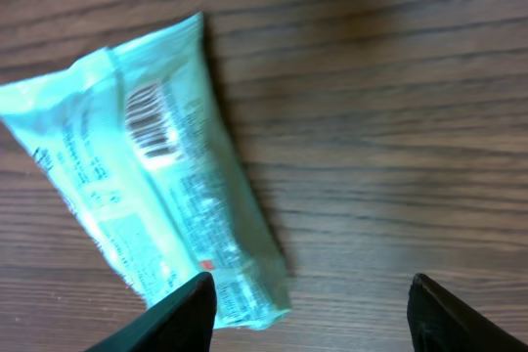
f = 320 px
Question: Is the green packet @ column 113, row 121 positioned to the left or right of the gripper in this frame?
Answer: left

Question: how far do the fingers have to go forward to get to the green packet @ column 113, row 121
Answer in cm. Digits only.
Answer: 3.4

